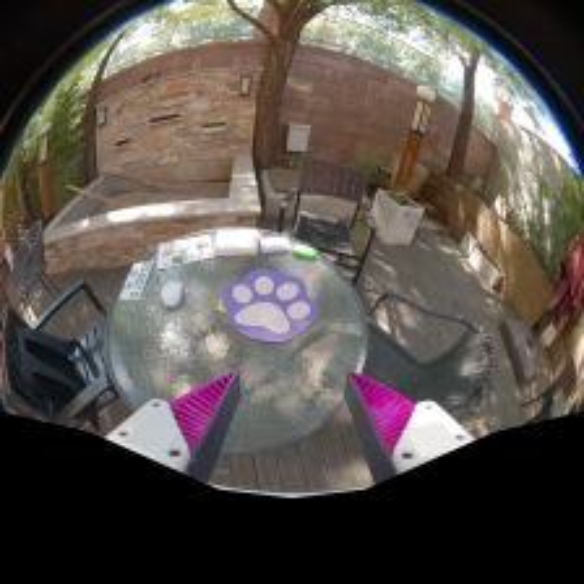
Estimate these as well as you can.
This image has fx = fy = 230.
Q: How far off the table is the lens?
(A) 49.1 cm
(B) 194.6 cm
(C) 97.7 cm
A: A
